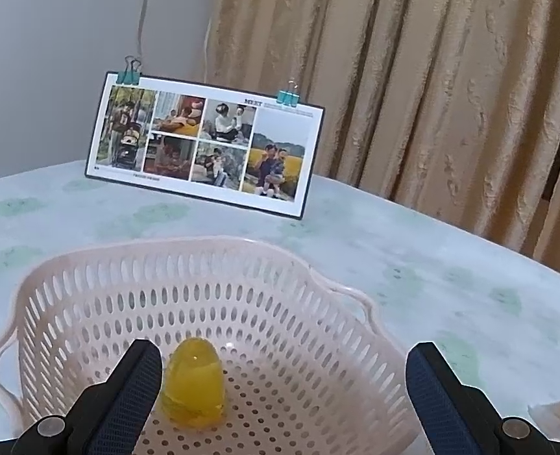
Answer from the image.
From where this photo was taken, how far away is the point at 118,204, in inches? Looks like 17 in.
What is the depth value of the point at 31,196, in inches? It's about 16 in away.
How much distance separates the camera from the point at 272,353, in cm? That's 23 cm.
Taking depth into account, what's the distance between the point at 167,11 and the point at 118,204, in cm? Best guess: 85 cm.
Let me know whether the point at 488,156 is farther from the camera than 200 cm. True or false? false
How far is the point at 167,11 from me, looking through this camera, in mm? About 1009 mm.
